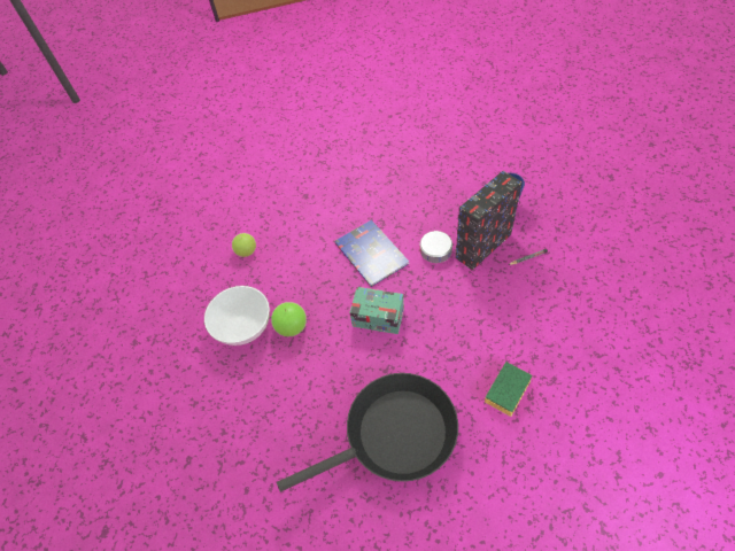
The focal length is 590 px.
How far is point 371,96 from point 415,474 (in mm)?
1230

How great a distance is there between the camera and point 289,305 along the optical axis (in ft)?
4.623

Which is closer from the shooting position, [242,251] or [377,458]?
[377,458]

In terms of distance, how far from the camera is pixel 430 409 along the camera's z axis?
131.1cm

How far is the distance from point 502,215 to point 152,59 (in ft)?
4.824

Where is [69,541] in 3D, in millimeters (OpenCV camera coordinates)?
(-619, 553, 1218)

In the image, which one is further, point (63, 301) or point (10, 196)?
point (10, 196)

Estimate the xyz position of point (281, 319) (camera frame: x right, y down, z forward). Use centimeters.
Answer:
(-20.3, 10.5, 139.1)

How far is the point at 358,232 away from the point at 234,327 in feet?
1.370

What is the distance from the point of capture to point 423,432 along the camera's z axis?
50.51 inches

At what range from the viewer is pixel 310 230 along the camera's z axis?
163.2 centimetres

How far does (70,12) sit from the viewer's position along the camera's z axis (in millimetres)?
2364

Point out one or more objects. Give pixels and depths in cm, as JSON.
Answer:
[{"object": "sponge", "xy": [508, 388], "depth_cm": 129.5}, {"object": "book", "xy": [371, 253], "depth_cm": 155.7}, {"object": "box", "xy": [377, 310], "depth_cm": 139.0}, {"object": "pan", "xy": [395, 431], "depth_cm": 128.9}]

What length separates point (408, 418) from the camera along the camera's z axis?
51.30 inches

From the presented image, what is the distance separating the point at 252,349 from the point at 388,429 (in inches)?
15.49

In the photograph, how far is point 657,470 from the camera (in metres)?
1.204

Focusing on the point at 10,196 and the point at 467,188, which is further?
the point at 10,196

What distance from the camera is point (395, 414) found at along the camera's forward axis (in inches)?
51.57
